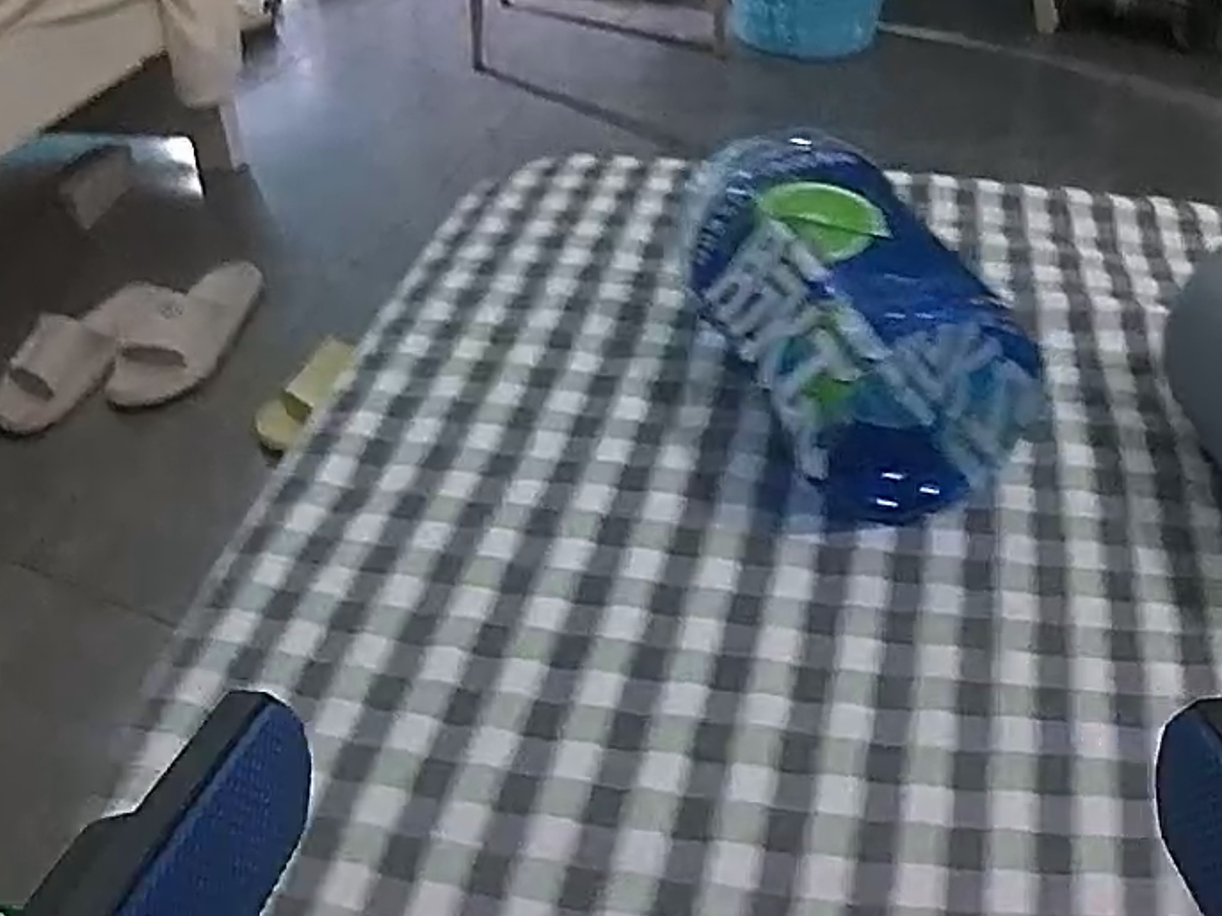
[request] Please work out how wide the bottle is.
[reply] Roughly 6.1 cm
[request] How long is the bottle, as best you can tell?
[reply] Roughly 12.1 cm
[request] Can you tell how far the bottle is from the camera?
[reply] Roughly 25.5 cm
